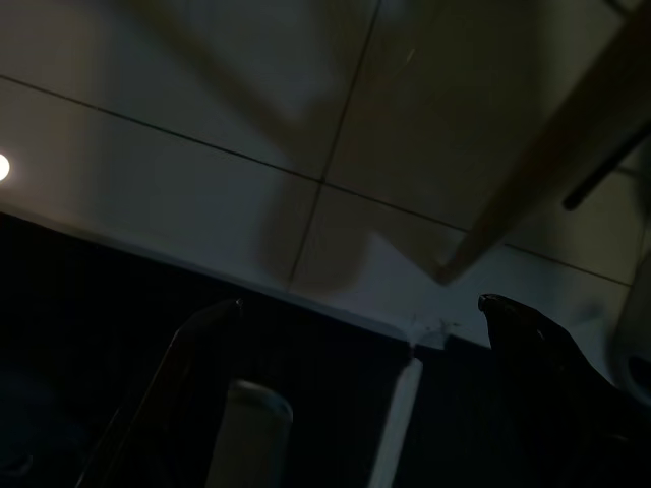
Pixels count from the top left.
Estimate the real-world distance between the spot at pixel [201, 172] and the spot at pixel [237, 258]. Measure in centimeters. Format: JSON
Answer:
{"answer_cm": 15.4}
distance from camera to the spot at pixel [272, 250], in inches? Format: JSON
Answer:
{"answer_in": 25.7}
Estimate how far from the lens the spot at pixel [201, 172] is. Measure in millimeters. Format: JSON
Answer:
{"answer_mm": 667}
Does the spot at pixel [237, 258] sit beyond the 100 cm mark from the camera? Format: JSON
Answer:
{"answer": false}
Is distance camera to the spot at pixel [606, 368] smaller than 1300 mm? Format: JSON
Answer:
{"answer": true}
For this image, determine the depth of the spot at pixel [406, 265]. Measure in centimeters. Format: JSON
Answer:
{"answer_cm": 66.3}
